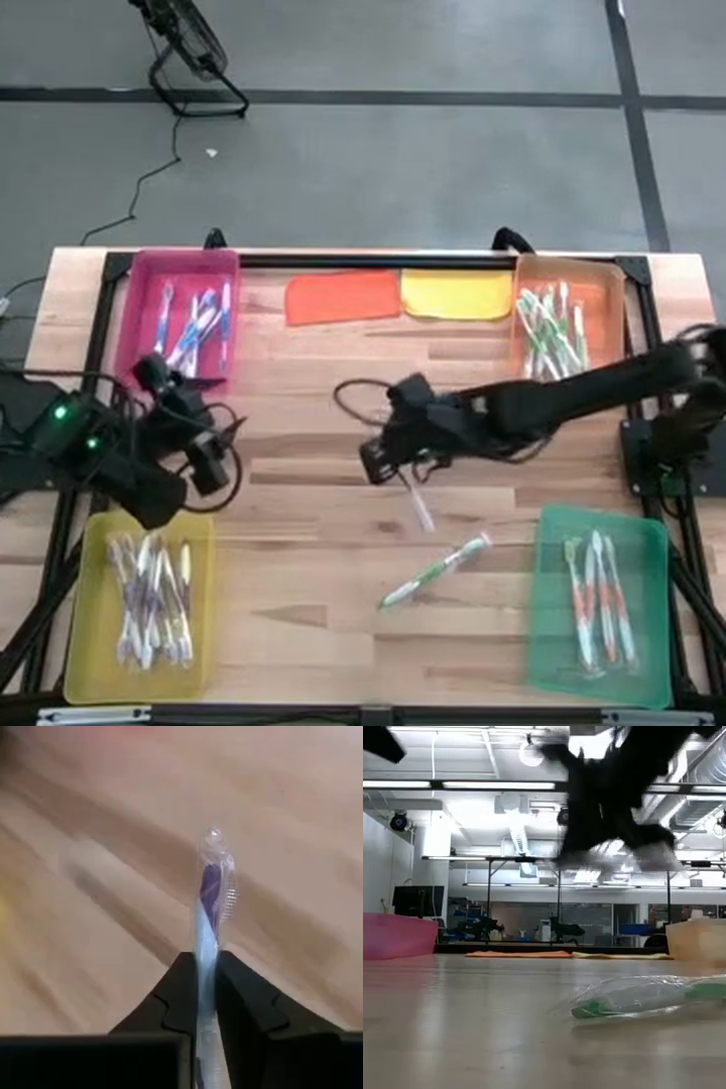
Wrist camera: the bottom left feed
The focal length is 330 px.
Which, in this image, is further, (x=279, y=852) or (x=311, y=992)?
(x=279, y=852)

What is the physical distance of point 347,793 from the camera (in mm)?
208

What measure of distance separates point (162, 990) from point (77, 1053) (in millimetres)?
42

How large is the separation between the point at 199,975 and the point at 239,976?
0.012 m

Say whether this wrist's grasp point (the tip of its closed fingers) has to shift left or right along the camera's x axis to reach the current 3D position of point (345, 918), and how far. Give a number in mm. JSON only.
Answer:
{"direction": "right", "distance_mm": 88}

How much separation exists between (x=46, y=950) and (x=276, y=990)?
0.789ft

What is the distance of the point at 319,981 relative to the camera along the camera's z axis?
0.631ft

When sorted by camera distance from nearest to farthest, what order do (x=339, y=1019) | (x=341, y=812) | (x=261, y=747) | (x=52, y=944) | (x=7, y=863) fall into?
(x=339, y=1019) < (x=341, y=812) < (x=261, y=747) < (x=52, y=944) < (x=7, y=863)

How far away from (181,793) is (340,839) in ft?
0.395

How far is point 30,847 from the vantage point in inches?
12.04

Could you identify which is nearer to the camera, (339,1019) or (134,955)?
(339,1019)

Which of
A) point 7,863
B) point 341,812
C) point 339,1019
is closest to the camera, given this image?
point 339,1019

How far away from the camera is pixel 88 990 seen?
0.823 ft

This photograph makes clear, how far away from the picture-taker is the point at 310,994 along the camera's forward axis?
19.3 centimetres

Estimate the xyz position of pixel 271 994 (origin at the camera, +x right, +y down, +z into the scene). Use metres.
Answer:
(0.020, 0.020, 0.073)

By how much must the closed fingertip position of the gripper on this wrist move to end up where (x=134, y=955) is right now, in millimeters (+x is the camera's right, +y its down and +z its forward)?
(-44, 17, 132)

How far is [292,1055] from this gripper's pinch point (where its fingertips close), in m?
0.062

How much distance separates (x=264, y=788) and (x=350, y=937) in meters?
0.115

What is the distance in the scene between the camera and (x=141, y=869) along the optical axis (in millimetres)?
254

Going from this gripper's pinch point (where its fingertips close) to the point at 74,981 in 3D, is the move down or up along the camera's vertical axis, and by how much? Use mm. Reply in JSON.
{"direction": "down", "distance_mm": 40}

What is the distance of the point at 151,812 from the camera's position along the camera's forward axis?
261 millimetres

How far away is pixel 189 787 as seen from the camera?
25.2 centimetres

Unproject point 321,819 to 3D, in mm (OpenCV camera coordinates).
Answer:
(90, -57, 210)

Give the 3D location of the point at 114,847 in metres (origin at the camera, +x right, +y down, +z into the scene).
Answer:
(-0.055, -0.049, 0.268)

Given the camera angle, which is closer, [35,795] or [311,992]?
[311,992]

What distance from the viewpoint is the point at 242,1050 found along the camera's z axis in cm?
7.0

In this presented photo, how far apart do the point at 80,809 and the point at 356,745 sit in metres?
0.220
